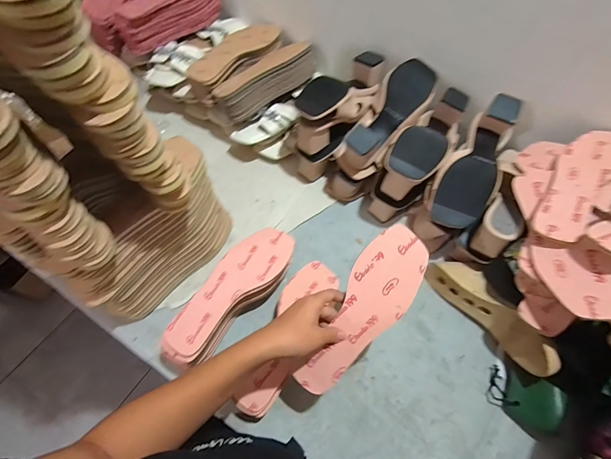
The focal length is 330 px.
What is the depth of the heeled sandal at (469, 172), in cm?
57.0
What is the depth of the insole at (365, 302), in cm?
42.7
